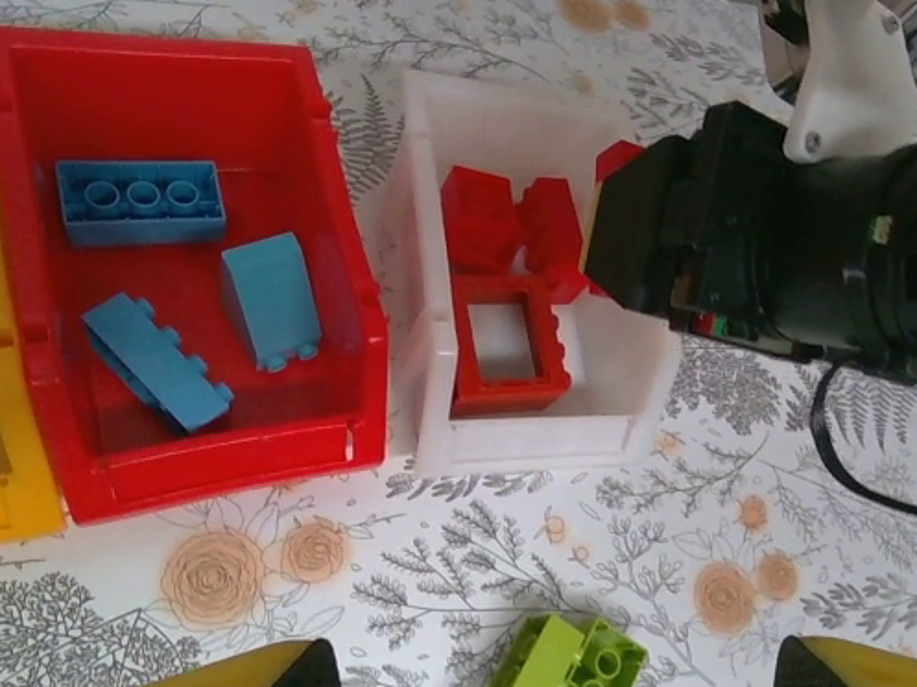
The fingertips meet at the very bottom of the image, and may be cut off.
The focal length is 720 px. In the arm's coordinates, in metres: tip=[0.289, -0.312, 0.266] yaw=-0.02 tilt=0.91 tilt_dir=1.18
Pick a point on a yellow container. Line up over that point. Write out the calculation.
Yellow container: pixel (2, 492)
Spot straight below the gripper: (310, 685)
Offset right in the picture ≈ -0.115 m
Offset up in the picture ≈ 0.062 m
Picture right, in the arm's axes = (cos(yaw), sin(yaw)) = (cos(-0.02), sin(-0.02)) = (1.000, -0.020)
Picture up, in the arm's axes = (-sin(yaw), cos(yaw)) = (0.020, 1.000)
Move = offset right * picture right + offset up * picture up = -0.115 * (1.000, -0.020) + 0.062 * (0.020, 1.000) = (-0.114, 0.064) m
Goal = tip + move = (0.289, -0.312) + (-0.114, 0.064) = (0.175, -0.248) m
Distance to move = sqrt((-0.114)^2 + 0.064^2) = 0.131 m
Lined up to begin with (within 0.02 m)? 0.131 >= 0.02, so no
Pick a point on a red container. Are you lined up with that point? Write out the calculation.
Red container: pixel (71, 95)
Spot straight below the gripper: (310, 685)
Offset right in the picture ≈ -0.124 m
Offset up in the picture ≈ 0.221 m
Picture right, in the arm's axes = (cos(yaw), sin(yaw)) = (cos(-0.02), sin(-0.02)) = (1.000, -0.020)
Picture up, in the arm's axes = (-sin(yaw), cos(yaw)) = (0.020, 1.000)
Move = offset right * picture right + offset up * picture up = -0.124 * (1.000, -0.020) + 0.221 * (0.020, 1.000) = (-0.120, 0.223) m
Goal = tip + move = (0.289, -0.312) + (-0.120, 0.223) = (0.169, -0.089) m
Distance to move = sqrt((-0.120)^2 + 0.223^2) = 0.253 m
Lined up (within 0.02 m)? 0.253 >= 0.02, so no
